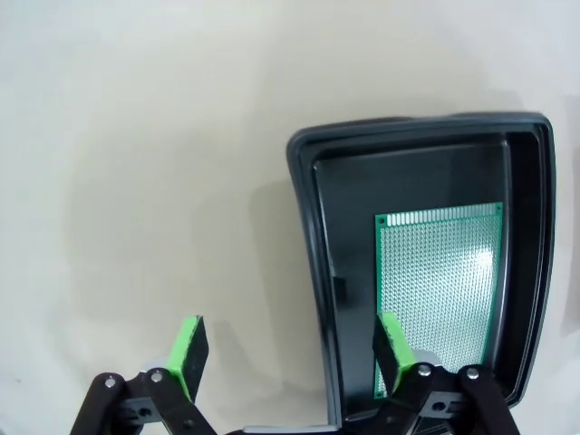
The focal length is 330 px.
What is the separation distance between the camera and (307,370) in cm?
17.9

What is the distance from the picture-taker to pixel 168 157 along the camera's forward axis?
5.92 inches

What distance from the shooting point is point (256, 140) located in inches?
5.93

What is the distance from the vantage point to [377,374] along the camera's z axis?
0.593ft

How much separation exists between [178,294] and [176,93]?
10.3 cm

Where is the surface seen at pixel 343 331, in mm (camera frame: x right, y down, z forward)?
(29, 60, 172)

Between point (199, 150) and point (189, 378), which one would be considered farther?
point (199, 150)

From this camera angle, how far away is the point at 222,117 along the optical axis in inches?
5.81

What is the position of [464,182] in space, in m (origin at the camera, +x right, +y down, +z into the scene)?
(0.093, -0.021, 0.158)

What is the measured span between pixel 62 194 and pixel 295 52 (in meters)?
0.146

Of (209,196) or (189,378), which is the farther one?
(209,196)

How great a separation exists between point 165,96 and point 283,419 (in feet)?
0.669

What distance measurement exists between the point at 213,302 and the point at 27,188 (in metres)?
0.133

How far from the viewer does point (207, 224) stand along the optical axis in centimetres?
15.8

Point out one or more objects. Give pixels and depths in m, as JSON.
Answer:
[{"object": "glossy black tray", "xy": [307, 227], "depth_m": 0.129}]

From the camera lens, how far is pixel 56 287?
162 millimetres

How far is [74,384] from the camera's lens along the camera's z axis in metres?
0.178

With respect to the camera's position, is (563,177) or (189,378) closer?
(189,378)
